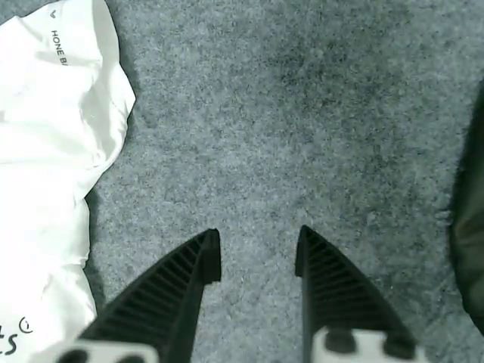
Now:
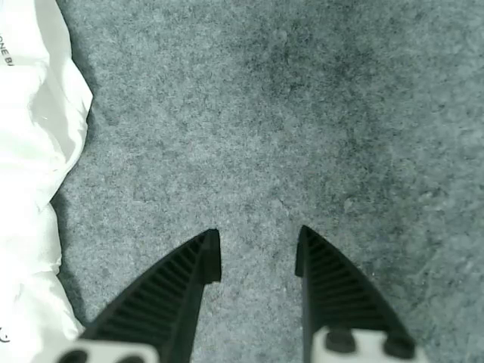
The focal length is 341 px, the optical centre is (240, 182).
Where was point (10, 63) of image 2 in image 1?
[64, 63]
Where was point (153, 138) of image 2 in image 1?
[187, 142]
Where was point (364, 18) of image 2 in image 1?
[396, 43]
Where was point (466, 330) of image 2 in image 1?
[478, 349]
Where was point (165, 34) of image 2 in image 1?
[208, 46]
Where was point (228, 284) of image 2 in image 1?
[249, 289]
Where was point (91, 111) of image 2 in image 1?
[131, 113]
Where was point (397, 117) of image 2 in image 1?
[422, 137]
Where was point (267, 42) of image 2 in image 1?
[303, 59]
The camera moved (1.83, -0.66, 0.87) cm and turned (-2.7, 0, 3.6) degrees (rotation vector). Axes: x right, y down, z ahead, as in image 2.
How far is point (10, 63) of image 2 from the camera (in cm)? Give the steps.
Same point in image 1: (64, 63)
Lens distortion: small
Without the rotation = (64, 63) rotated by (2.7, 0, -3.6) degrees = (53, 56)
Shift in x = 53 - 10 = 43 px
Pixels from centre = 53 - 240 = -187 px
Depth = (focal length * move right - pixels from centre * move ahead) / shift = (341 * 1.83 - (-187) * 0.87) / 43 = (624.03 - (-162.69)) / 43 = 786.72 / 43 = 18.3 cm
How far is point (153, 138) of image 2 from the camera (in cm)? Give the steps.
Same point in image 1: (187, 142)
Lens distortion: small
Without the rotation = (187, 142) rotated by (2.7, 0, -3.6) degrees = (184, 129)
Shift in x = 184 - 153 = 31 px
Pixels from centre = 184 - 240 = -56 px
Depth = (focal length * move right - pixels from centre * move ahead) / shift = (341 * 1.83 - (-56) * 0.87) / 31 = (624.03 - (-48.72)) / 31 = 672.75 / 31 = 21.7 cm
